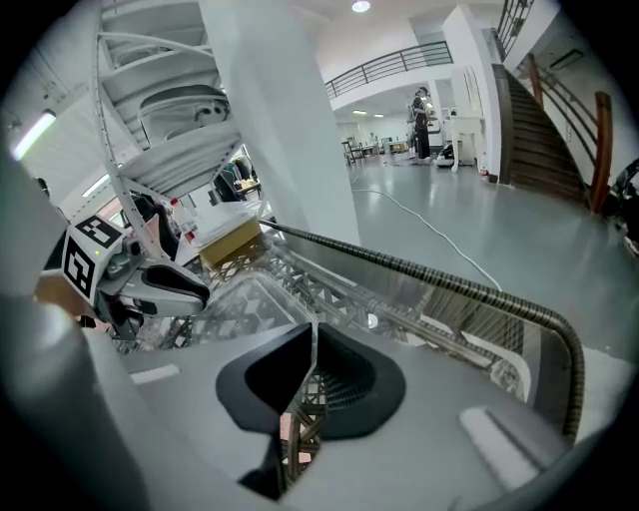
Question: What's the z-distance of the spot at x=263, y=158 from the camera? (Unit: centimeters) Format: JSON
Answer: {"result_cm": 41.8}

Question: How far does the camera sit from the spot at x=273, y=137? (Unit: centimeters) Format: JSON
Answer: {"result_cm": 33.0}

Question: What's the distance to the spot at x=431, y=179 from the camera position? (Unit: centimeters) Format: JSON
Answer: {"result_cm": 151.8}

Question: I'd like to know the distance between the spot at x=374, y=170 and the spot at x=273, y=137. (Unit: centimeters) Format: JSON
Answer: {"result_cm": 288.4}

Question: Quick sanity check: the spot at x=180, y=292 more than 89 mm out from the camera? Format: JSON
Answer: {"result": true}

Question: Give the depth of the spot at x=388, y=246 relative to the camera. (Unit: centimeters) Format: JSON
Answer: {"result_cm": 76.8}

